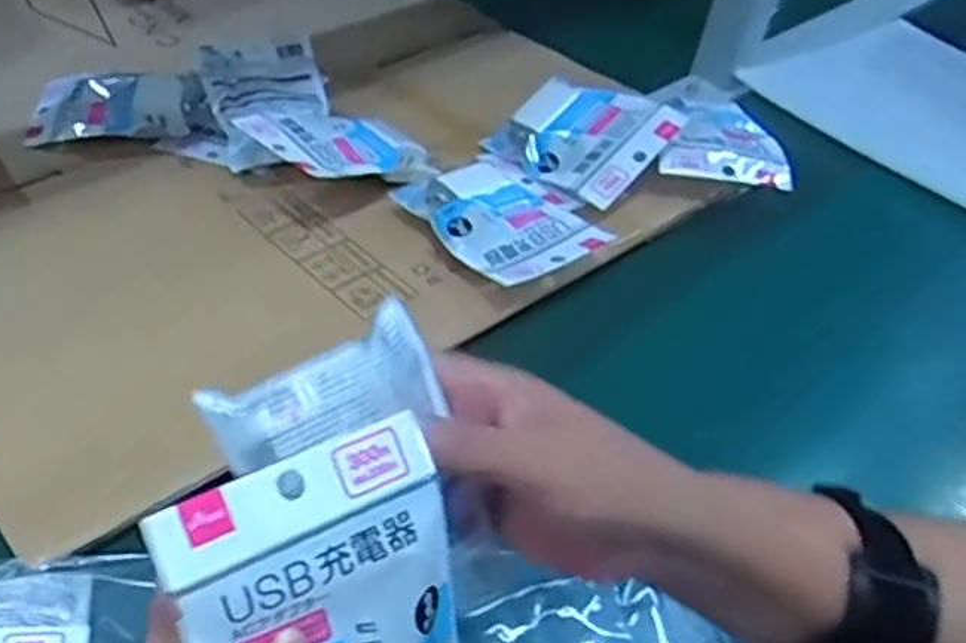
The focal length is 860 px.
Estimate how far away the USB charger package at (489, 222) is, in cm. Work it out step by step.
Edges: (391, 194), (613, 241)
Real size: about 16.1 cm
Size in pixels = sqrt((613 - 391)^2 + (241 - 194)^2) = 227 px
Depth = focal length * real size / size in pixels = 860 * 16.1 / 227 = 61.0 cm
